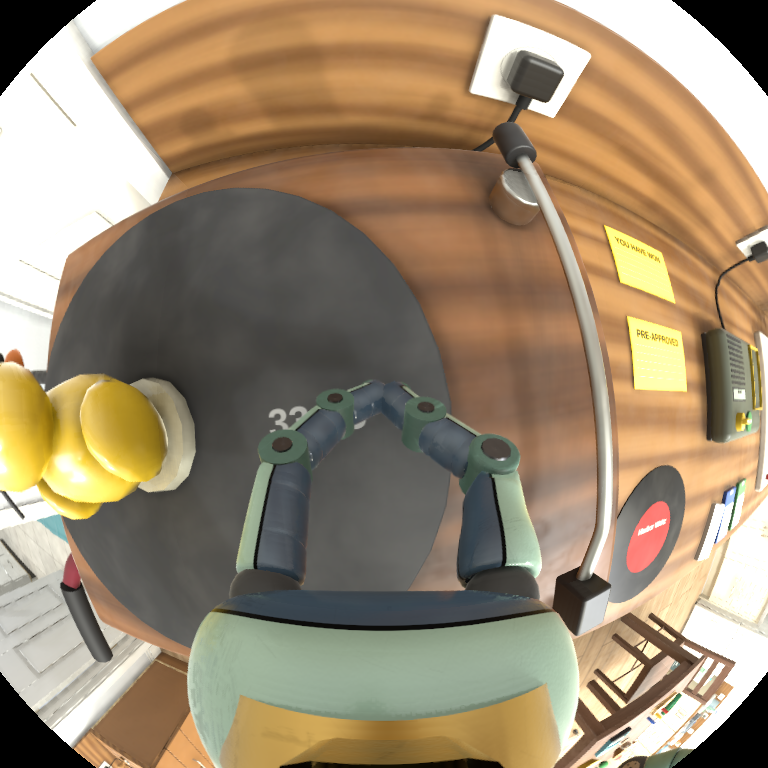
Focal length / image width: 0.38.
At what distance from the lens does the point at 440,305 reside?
0.439 feet

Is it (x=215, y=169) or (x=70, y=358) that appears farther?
(x=215, y=169)

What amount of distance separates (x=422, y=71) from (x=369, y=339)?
242mm

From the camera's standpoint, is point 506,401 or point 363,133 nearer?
point 506,401

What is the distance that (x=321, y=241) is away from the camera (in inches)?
4.73

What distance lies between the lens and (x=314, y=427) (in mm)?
68

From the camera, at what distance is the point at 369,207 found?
0.138 m

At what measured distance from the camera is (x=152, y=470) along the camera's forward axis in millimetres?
70

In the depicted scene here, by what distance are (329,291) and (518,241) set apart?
0.112 metres

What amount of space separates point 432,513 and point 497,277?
11.9 cm

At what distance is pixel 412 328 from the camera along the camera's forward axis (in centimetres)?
11.8

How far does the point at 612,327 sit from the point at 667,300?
145 millimetres

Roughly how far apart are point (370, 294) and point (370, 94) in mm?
222

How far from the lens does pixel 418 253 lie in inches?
5.36

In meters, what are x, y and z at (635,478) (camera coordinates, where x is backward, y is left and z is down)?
(-0.206, -0.258, 0.097)

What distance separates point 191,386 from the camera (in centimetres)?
11.1

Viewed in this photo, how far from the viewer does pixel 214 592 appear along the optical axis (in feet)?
0.331

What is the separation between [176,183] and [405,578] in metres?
0.421

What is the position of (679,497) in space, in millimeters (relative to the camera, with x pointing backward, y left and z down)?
(-204, -370, 142)

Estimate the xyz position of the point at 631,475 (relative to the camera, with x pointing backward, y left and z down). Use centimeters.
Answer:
(-20.6, -25.0, 9.2)
